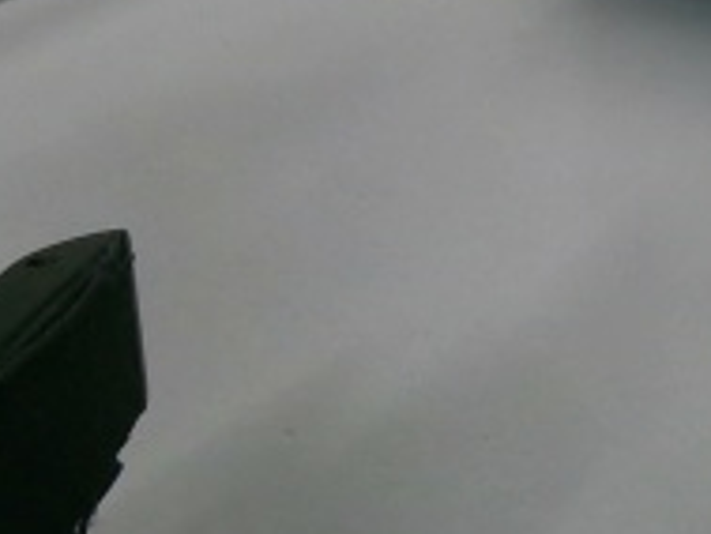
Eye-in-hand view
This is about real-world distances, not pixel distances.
Query: Find the distance between the spot at pixel 65,502 and the spot at pixel 80,212. A rough figure will do.
Result: ~9 centimeters.
Query: How far is the spot at pixel 62,396 from where the picture was taken? A rough figure will do.
Result: ~8 centimeters.
Query: Find which of the spot at pixel 80,212 and the spot at pixel 65,502 lies farther from the camera.
Result: The spot at pixel 80,212.
Query: What's the depth to the spot at pixel 498,347? A rough figure will do.
Result: ~14 centimeters.
Query: Judging from the image, how far is the spot at pixel 62,396 from the spot at pixel 306,453? A rough figure will do.
Result: ~6 centimeters.
Query: Distance of the spot at pixel 596,178 from the lens? A rough figure will do.
Result: ~15 centimeters.
Query: distance from the spot at pixel 1,434 to the spot at pixel 498,347? A rough figure will do.
Result: ~9 centimeters.
